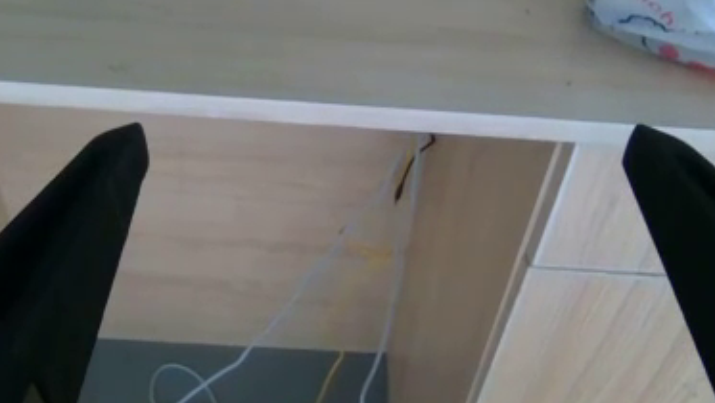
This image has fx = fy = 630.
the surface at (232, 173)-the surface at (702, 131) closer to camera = the surface at (702, 131)
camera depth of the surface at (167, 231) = 1191 mm
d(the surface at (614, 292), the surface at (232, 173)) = 692 mm
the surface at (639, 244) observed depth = 533 mm
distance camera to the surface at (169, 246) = 1223 mm
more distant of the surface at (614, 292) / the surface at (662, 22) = the surface at (614, 292)
